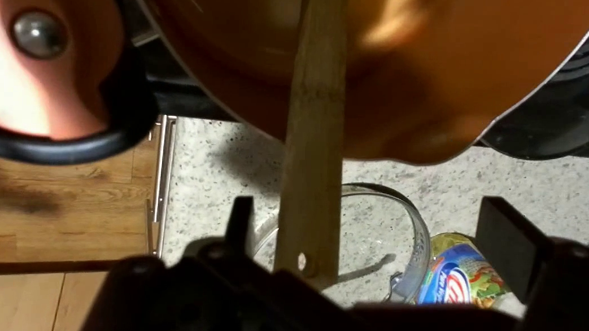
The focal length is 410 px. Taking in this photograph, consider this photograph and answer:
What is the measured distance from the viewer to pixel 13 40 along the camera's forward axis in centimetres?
10.4

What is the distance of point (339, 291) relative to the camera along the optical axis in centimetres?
49.6

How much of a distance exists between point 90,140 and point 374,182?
347 mm

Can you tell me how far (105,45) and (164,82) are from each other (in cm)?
15.6

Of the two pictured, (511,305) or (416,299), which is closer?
(511,305)

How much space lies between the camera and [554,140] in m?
0.419

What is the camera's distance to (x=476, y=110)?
21.2cm

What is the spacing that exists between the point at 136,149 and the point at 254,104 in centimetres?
111.4

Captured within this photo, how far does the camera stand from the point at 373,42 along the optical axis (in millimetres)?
302

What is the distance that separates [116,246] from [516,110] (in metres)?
1.268

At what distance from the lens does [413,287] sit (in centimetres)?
50.4

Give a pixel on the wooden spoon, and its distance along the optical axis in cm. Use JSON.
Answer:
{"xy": [315, 131], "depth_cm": 15.9}

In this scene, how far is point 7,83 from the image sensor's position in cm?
11.0

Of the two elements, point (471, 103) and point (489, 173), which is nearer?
point (471, 103)

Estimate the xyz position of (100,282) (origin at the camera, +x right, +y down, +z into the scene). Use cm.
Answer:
(-57.1, 34.4, 120.9)

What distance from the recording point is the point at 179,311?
112mm

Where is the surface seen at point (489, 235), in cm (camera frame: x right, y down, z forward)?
(7.1, 2.6, 15.3)

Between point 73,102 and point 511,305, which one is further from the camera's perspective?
point 511,305
